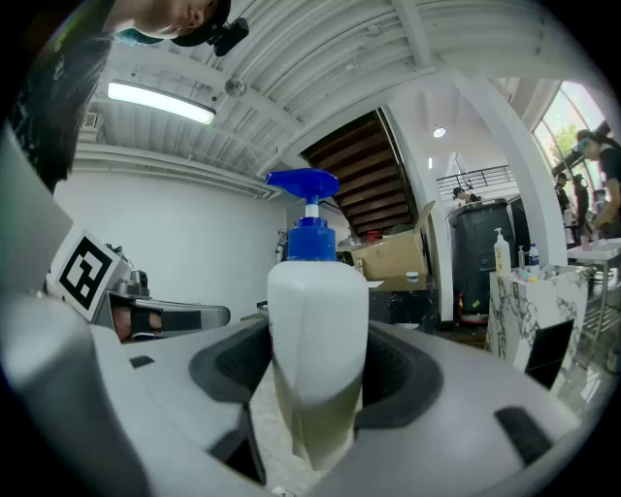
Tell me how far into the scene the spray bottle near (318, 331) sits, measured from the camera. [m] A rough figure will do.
0.05
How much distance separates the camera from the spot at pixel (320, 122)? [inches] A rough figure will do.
59
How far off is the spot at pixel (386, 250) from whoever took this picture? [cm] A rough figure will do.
104
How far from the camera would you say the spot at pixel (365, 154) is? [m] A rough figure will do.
1.97
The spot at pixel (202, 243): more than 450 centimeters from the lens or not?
nope
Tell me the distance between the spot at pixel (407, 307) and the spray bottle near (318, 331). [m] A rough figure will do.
0.68
